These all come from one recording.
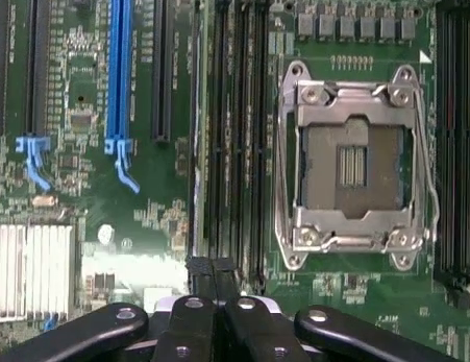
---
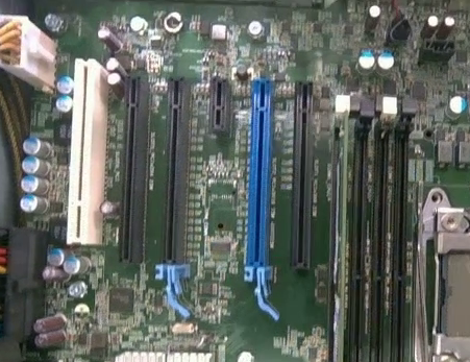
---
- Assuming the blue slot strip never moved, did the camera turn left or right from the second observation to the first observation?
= right
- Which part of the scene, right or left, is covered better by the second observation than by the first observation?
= left
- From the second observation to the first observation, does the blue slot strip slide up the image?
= yes
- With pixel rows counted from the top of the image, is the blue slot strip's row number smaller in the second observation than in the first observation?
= no
